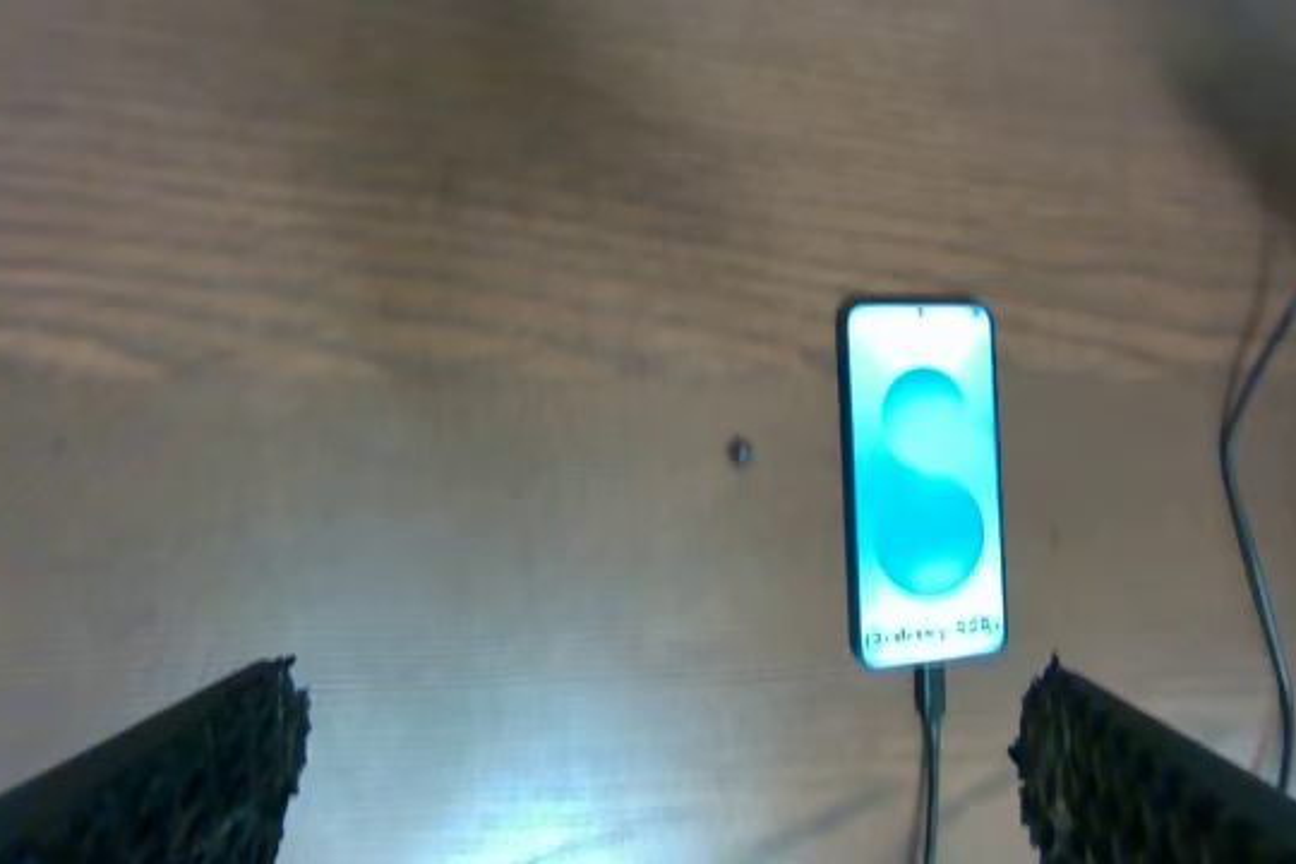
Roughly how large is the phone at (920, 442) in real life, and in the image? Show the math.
True span ≈ 16.2 cm
Endpoints: (914, 298), (930, 663)
Apparent span = √((930 - 914)² + (663 - 298)²) = 365 px
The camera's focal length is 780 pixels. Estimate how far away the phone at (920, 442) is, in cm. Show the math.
Depth = focal length · true span / apparent span = 780 · 16.2 / 365 = 34.6 cm
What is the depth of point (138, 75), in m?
0.272
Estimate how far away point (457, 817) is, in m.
0.294
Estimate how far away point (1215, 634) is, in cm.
39.7
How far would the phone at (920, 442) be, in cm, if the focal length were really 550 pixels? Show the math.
Depth = focal length · true span / apparent span = 550 · 16.2 / 365 = 24.4 cm
